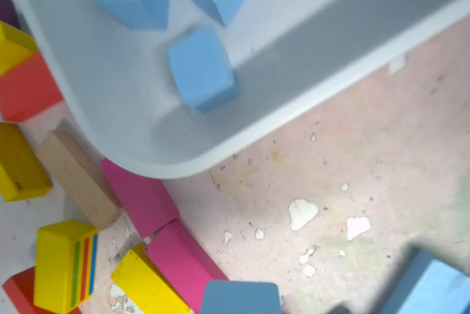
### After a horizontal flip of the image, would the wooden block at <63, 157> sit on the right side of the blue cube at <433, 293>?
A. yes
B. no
A

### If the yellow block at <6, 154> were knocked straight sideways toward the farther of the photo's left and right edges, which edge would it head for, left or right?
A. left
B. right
B

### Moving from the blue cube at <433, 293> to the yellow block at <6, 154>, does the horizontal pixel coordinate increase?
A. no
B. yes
A

